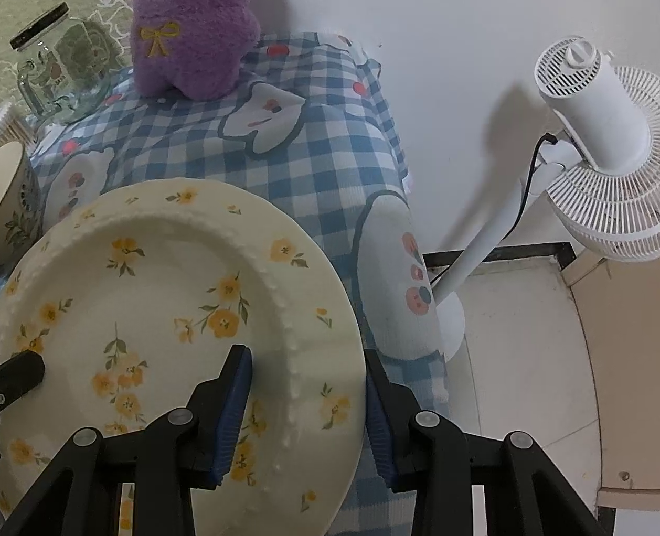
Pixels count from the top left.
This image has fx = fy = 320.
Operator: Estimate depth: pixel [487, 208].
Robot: 69.9 centimeters
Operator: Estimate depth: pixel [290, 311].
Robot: 11.5 centimeters
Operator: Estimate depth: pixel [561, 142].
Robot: 29.5 centimeters
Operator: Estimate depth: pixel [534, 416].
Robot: 77.7 centimeters
